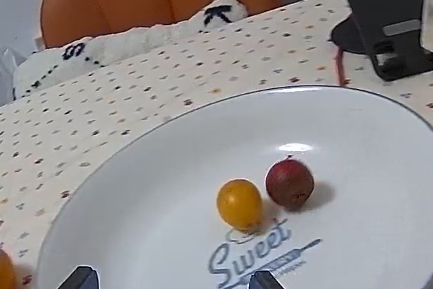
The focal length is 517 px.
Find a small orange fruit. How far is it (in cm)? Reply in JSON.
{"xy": [239, 203], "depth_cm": 25.9}
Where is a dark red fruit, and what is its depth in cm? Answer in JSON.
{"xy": [289, 184], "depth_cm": 25.4}
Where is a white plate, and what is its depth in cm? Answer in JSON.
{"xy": [397, 143], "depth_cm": 24.0}
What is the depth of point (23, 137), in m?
0.504
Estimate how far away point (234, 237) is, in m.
0.267
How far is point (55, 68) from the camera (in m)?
0.868
